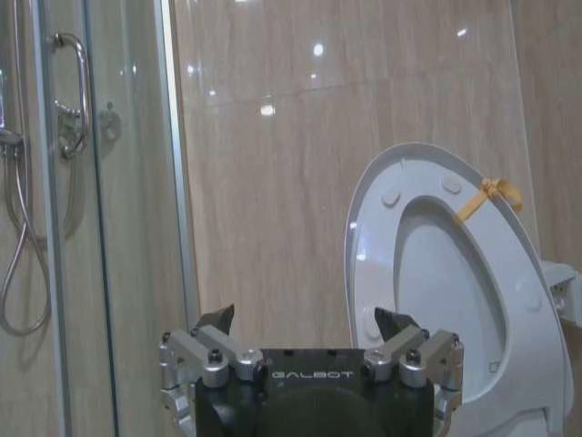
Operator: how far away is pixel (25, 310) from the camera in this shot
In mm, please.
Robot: That's 805 millimetres.
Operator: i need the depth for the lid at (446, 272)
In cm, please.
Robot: 63.0 centimetres, roughly.
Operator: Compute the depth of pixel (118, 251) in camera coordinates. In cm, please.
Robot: Estimated at 52.4 centimetres.
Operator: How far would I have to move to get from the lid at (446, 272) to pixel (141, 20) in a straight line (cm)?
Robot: 86.0 centimetres
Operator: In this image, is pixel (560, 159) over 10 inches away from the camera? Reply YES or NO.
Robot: YES
